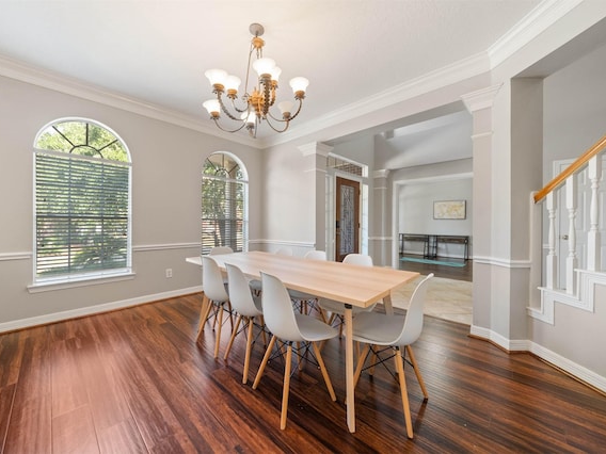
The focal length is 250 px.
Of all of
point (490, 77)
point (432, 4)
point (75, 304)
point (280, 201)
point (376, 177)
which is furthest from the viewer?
point (376, 177)

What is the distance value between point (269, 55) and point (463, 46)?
1.78m

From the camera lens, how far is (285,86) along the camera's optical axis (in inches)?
116

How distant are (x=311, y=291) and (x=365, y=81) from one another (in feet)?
8.42

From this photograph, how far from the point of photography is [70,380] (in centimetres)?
177

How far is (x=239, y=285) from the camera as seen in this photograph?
5.80 feet

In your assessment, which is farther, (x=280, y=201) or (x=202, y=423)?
(x=280, y=201)

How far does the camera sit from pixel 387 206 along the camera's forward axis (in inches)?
233

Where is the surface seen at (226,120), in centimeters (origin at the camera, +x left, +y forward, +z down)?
(122, 396, -168)

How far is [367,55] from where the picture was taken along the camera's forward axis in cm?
241

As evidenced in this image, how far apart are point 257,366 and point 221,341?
58cm

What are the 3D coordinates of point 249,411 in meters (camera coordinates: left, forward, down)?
(0.33, 1.50, 1.11)

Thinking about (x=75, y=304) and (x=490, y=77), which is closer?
(x=490, y=77)

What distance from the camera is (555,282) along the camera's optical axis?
209cm

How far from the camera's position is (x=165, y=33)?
83.0 inches

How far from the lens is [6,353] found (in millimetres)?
2115

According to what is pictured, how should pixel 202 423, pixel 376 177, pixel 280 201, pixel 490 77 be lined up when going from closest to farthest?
pixel 202 423, pixel 490 77, pixel 280 201, pixel 376 177

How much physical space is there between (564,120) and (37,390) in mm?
6085

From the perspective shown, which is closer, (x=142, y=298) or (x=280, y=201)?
(x=142, y=298)

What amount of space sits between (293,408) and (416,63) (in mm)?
3156

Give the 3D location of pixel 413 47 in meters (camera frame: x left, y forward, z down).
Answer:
(-1.00, 2.30, -1.64)

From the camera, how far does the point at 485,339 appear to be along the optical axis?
7.95ft

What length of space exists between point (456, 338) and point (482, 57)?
8.86 feet
